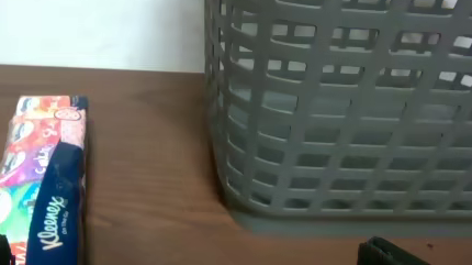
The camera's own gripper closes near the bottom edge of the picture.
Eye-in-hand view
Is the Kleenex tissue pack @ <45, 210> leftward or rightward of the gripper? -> In this image, the Kleenex tissue pack @ <45, 210> sits on the gripper's left.
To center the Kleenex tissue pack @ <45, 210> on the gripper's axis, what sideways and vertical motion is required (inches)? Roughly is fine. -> The alignment correction needed for the Kleenex tissue pack @ <45, 210> in the gripper frame is 4 inches to the left and 4 inches down.
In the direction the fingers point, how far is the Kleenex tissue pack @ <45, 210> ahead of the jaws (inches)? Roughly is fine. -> Ignoring sideways offset, the Kleenex tissue pack @ <45, 210> is ahead of the fingertips along the approach axis by 5 inches.
